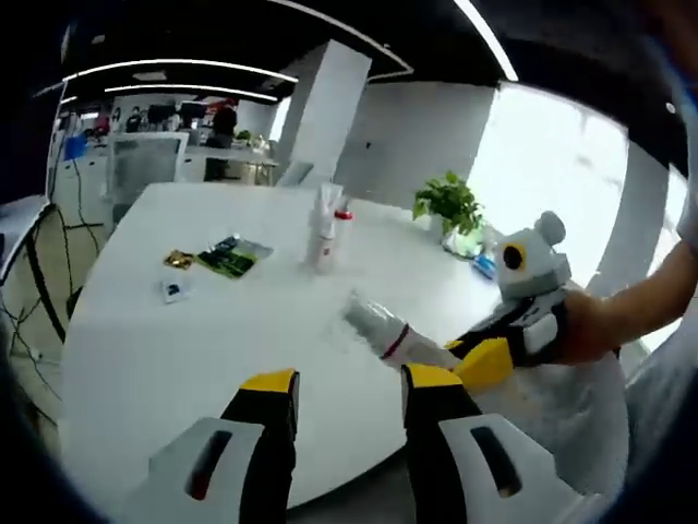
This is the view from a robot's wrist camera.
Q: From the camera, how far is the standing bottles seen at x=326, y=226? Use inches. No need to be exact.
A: 18
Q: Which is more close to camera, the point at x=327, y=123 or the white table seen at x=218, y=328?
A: white table seen at x=218, y=328
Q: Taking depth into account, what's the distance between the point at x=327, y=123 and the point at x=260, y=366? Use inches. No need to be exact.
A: 119
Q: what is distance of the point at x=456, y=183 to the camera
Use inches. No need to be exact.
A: 43
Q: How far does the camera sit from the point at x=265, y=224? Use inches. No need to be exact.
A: 26
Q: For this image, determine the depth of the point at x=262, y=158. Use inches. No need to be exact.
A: 96
